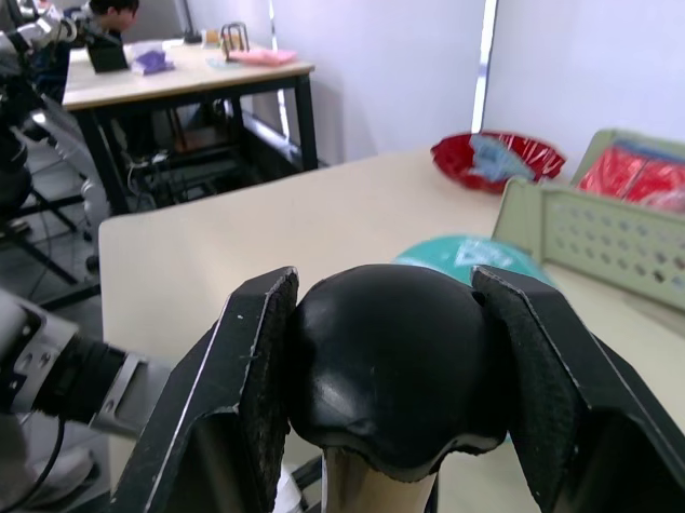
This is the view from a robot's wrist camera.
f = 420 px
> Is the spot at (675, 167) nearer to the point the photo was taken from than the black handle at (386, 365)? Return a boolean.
false
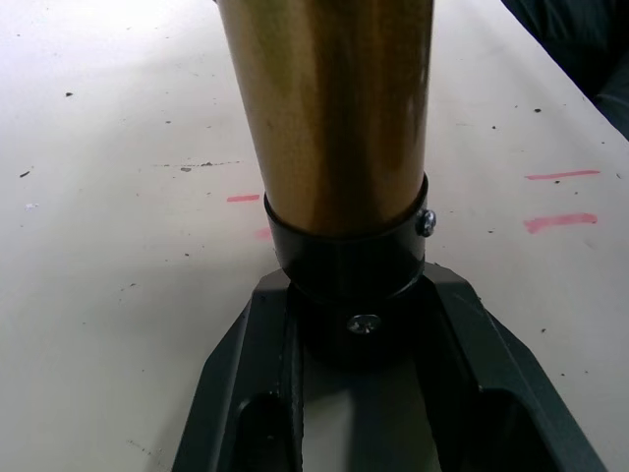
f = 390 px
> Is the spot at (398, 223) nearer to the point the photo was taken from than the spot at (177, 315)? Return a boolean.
true
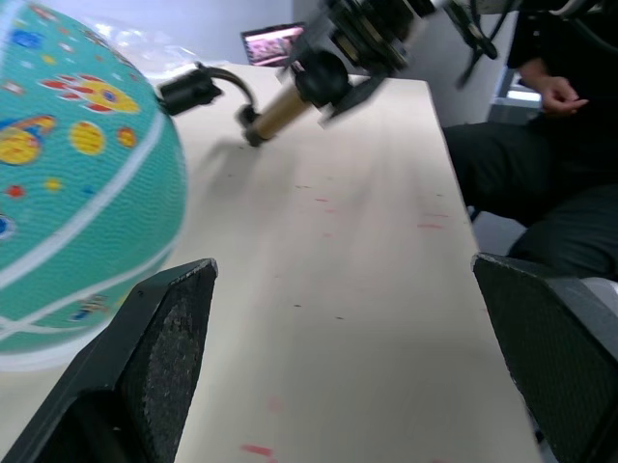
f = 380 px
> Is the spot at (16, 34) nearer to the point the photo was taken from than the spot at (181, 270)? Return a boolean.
false
